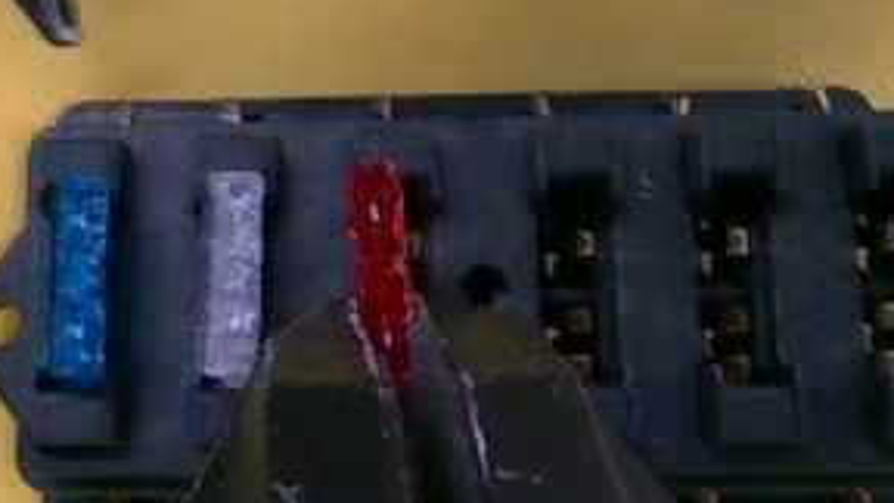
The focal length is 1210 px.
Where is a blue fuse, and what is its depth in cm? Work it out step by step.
Position in the image: (82, 206)
Opposite edges: (78, 389), (83, 175)
Apparent size = √((83 - 78)² + (389 - 175)²) = 214 px
Physical size ≈ 2.1 cm
Distance = focal length · physical size / apparent size = 1210 · 2.1 / 214 = 11.9 cm
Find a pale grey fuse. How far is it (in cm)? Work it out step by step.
Position in the image: (234, 194)
Opposite edges: (229, 386), (235, 172)
Apparent size = √((235 - 229)² + (386 - 172)²) = 214 px
Physical size ≈ 2.1 cm
Distance = focal length · physical size / apparent size = 1210 · 2.1 / 214 = 11.9 cm
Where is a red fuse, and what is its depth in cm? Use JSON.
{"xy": [386, 299], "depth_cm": 10.6}
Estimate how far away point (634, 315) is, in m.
0.119
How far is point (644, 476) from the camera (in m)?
0.071
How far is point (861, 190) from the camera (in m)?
0.117
